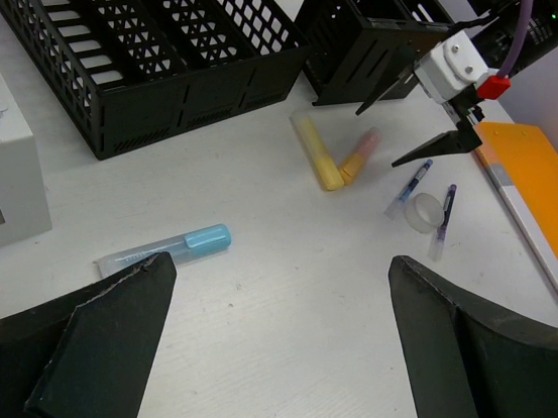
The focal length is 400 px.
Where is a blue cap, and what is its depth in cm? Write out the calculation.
Position in the image: (213, 239)
Opposite edges: (188, 247), (229, 234)
Apparent size = sqrt((229 - 188)^2 + (247 - 234)^2) = 43 px
Real size: about 4.1 cm
Distance from the camera = focal length * real size / apparent size = 400 * 4.1 / 43 = 38.1 cm
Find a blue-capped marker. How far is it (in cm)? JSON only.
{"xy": [191, 245], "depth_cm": 35.7}
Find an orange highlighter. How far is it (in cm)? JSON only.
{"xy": [369, 139], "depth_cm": 53.4}
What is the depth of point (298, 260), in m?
0.415
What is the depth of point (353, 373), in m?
0.381
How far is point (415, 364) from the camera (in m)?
0.118
